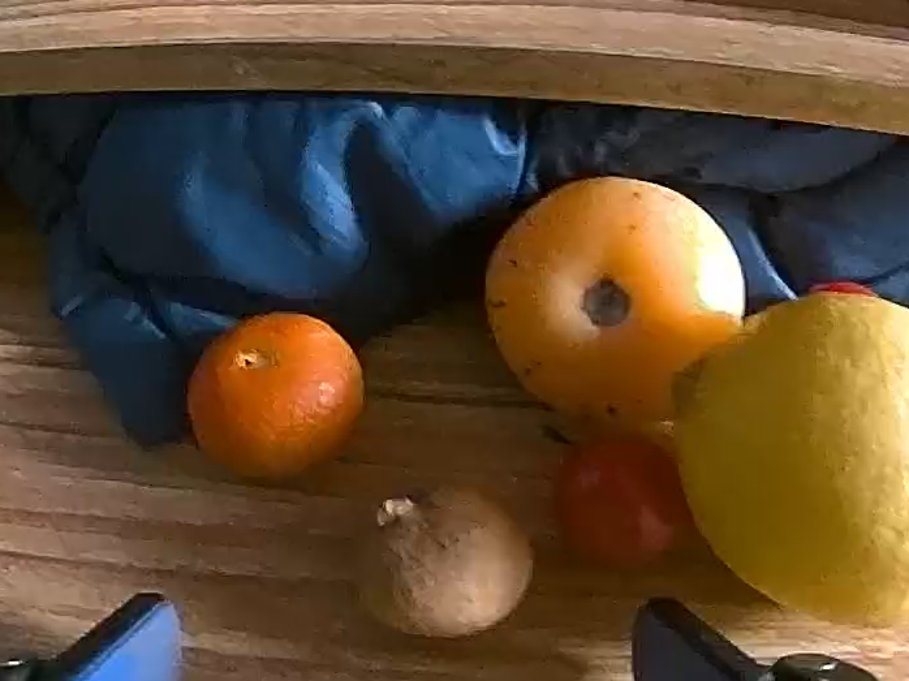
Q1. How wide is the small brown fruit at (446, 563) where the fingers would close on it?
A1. around 28 mm

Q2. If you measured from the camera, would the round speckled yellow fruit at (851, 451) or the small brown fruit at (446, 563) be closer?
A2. the round speckled yellow fruit

